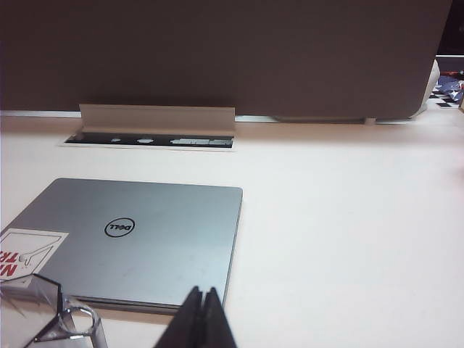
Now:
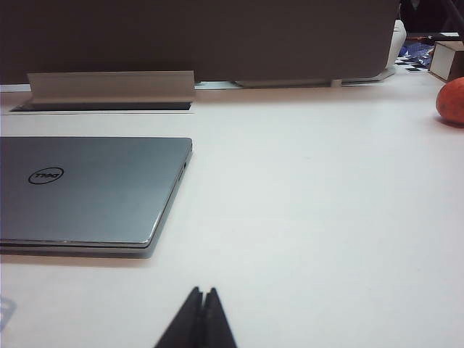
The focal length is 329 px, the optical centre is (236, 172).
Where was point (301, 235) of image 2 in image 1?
[351, 303]
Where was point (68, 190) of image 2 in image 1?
[142, 245]
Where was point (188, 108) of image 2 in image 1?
[230, 145]
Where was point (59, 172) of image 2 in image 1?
[130, 224]
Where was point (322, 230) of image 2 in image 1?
[370, 298]
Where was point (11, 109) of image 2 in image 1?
[65, 140]
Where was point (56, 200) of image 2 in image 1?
[134, 256]
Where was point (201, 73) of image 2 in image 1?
[240, 107]
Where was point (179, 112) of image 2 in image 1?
[222, 149]
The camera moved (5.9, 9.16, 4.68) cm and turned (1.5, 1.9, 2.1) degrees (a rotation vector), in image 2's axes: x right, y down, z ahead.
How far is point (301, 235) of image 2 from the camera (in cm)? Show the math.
In image 1: (351, 303)
Lens distortion: small
Without the rotation = (351, 303) rotated by (-1.5, -1.9, -2.1) degrees = (345, 307)
Parallax in y = 307 - 235 = 72 px
Pixels from centre = 307 - 172 = 135 px
Depth = (focal length * move down - pixels from centre * move ahead) / parallax = (329 * 9.16 - 135 * 4.68) / 72 = (3013.64 - 631.8) / 72 = 2381.84 / 72 = 33.1 cm
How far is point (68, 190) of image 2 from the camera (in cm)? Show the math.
In image 1: (142, 245)
Lens distortion: small
Without the rotation = (142, 245) rotated by (-1.5, -1.9, -2.1) degrees = (132, 259)
Parallax in y = 259 - 190 = 69 px
Pixels from centre = 259 - 172 = 87 px
Depth = (focal length * move down - pixels from centre * move ahead) / parallax = (329 * 9.16 - 87 * 4.68) / 69 = (3013.64 - 407.16) / 69 = 2606.48 / 69 = 37.8 cm
